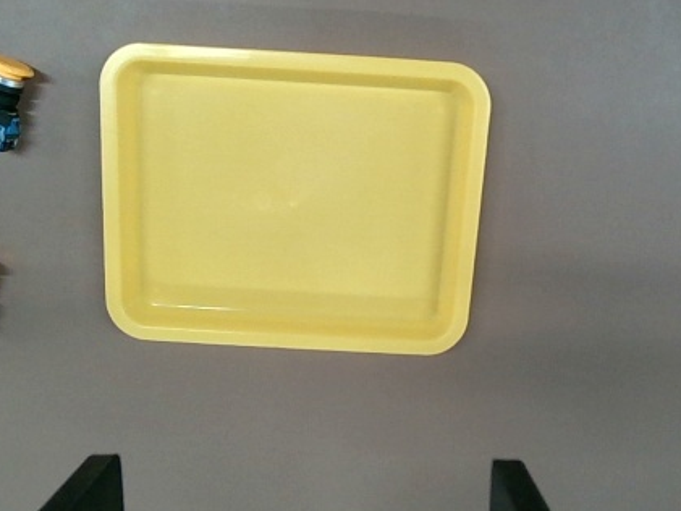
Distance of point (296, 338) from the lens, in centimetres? 59.1 centimetres
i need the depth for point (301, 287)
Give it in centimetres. 60.3 centimetres
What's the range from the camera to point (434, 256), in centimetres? 59.4 centimetres
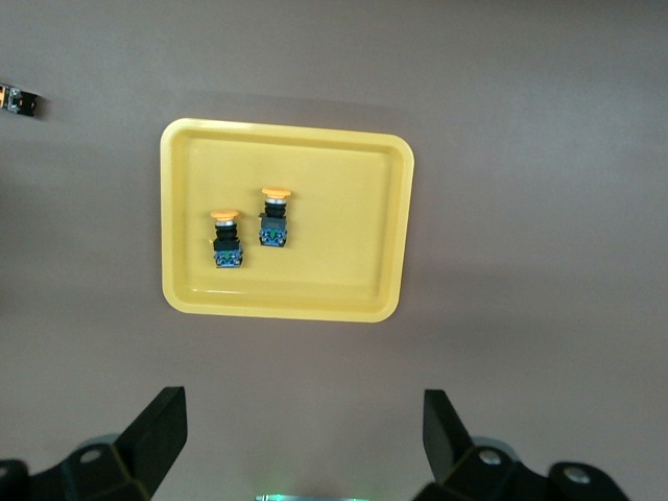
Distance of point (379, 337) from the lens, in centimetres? 62.5 centimetres
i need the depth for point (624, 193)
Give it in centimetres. 59.5 centimetres
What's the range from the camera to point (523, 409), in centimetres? 66.6 centimetres
